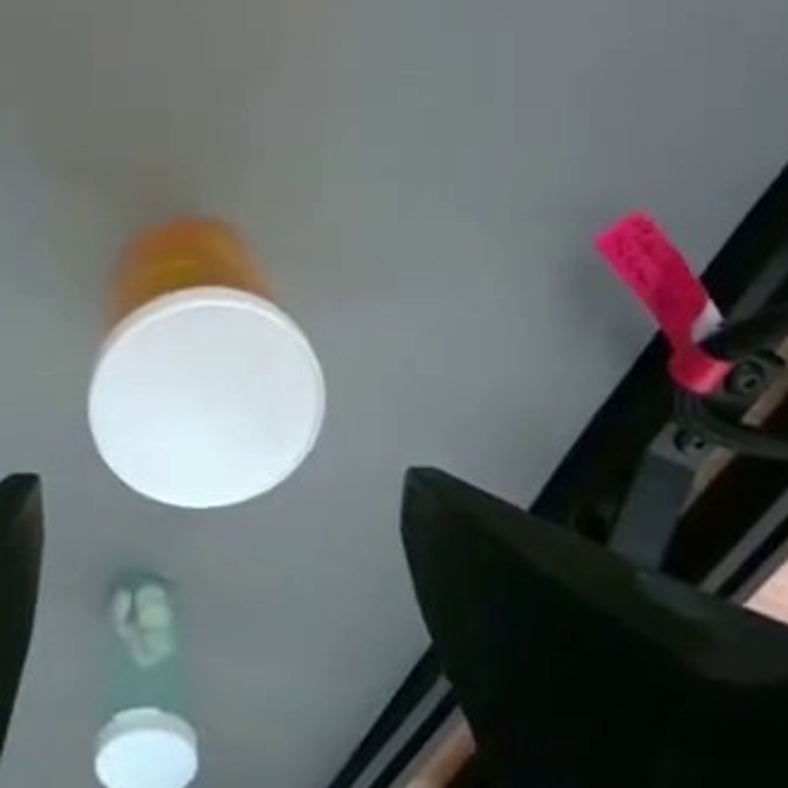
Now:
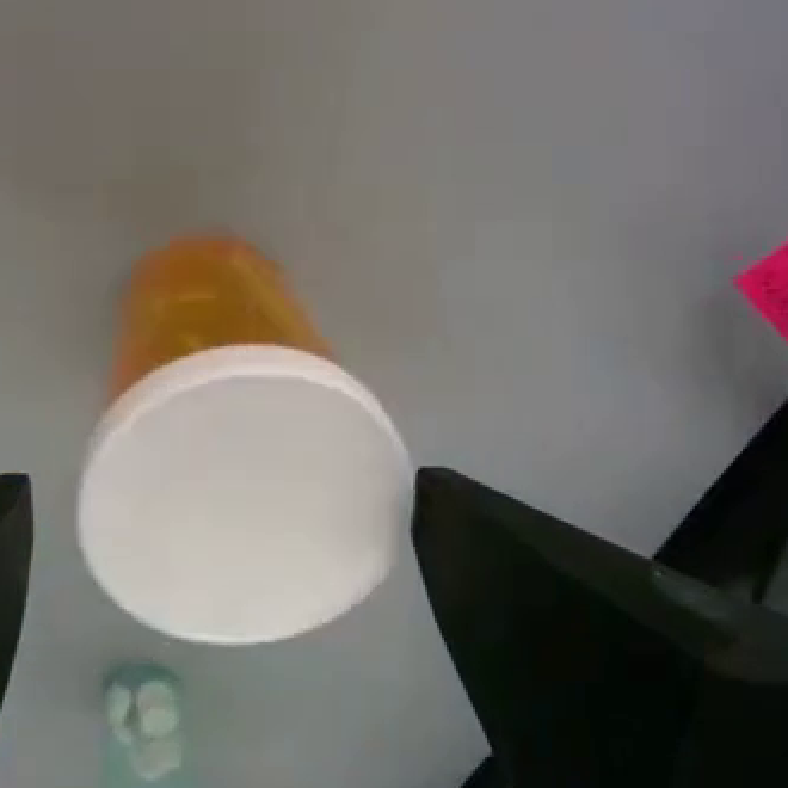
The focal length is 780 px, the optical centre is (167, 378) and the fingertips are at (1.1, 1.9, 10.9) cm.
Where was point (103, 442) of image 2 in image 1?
[104, 357]
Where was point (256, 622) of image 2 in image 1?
[219, 492]
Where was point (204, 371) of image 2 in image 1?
[174, 304]
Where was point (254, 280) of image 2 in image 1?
[222, 247]
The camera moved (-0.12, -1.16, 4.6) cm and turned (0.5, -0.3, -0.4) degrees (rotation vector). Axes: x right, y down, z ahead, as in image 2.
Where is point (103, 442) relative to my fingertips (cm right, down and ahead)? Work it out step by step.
In image 1: (104, 357)
Lens distortion: small
Corrected for the turn = (104, 357) rotated by (-0.5, 0.3, 0.4) degrees = (108, 363)
Parallax in y = 363 − 442 = -79 px
Pixels from centre = 363 − 378 = -15 px
Depth = (focal length × move down − pixels from centre × move ahead) ÷ parallax = (780 × (-1.16) − (-15) × 4.6) ÷ (-79) = (-904.8 − (-69)) ÷ (-79) = -835.8 ÷ (-79) = 10.6 cm
Right of the camera = (x − centre x) × depth ÷ focal length = (103 − 167) × 10.6 ÷ 780 = -0.9 cm
Down from the camera = (y − centre y) × depth ÷ focal length = (442 − 378) × 10.6 ÷ 780 = 0.9 cm
Offset = (right, down, depth) − fingertips = (-0.9, 0.9, 10.6) − (1.1, 1.9, 10.9) = (-2.0, -1.0, -0.3) cm
Between the fingers? maybe
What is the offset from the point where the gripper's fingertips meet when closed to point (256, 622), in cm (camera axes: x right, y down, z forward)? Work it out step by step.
In image 1: (219, 492)
Lens distortion: small
Corrected for the turn = (219, 492) rotated by (-0.5, 0.3, 0.4) degrees = (222, 499)
Parallax in y = 499 − 622 = -123 px
Pixels from centre = 499 − 378 = 121 px
Depth = (focal length × move down − pixels from centre × move ahead) ÷ parallax = (780 × (-1.16) − 121 × 4.6) ÷ (-123) = (-904.8 − 556.6) ÷ (-123) = -1461.4 ÷ (-123) = 11.9 cm
Right of the camera = (x − centre x) × depth ÷ focal length = (256 − 167) × 11.9 ÷ 780 = 1.4 cm
Down from the camera = (y − centre y) × depth ÷ focal length = (622 − 378) × 11.9 ÷ 780 = 3.7 cm
Offset = (right, down, depth) − fingertips = (1.4, 3.7, 11.9) − (1.1, 1.9, 10.9) = (0.3, 1.8, 1.0) cm
Between the fingers? no
